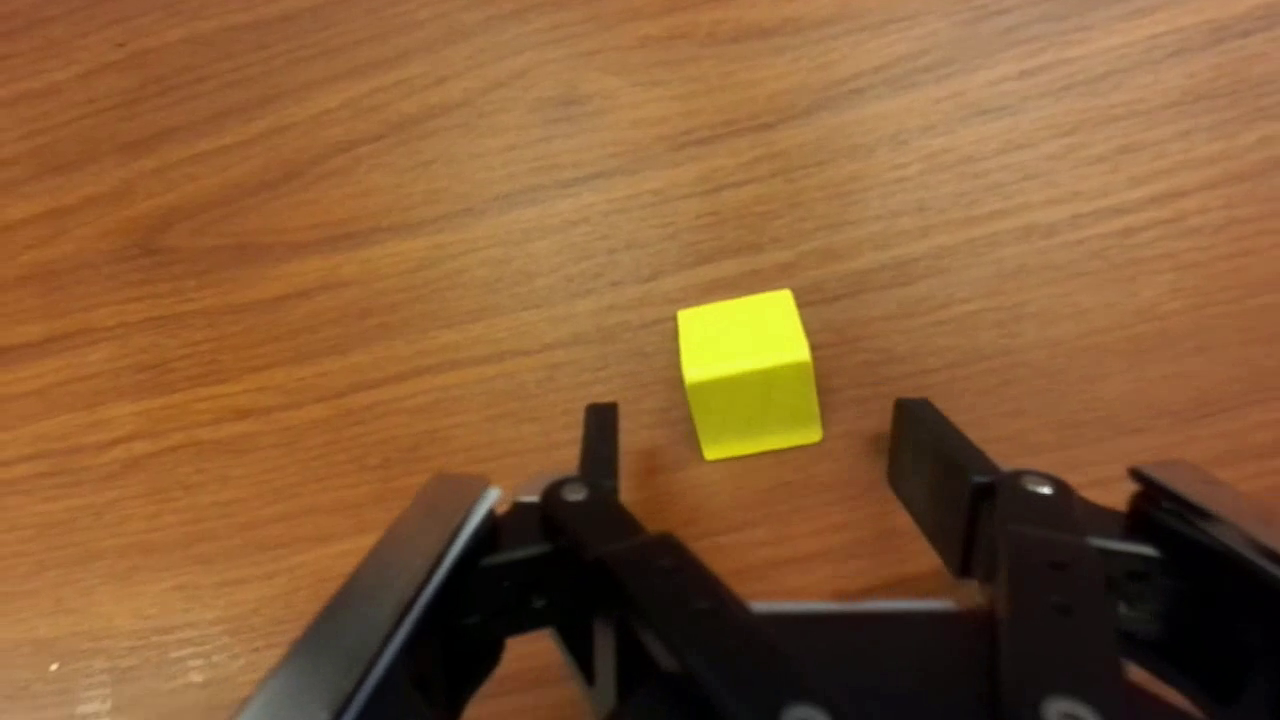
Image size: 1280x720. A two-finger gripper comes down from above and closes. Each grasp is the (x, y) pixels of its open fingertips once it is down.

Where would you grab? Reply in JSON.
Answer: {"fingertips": [[646, 393], [856, 355]]}

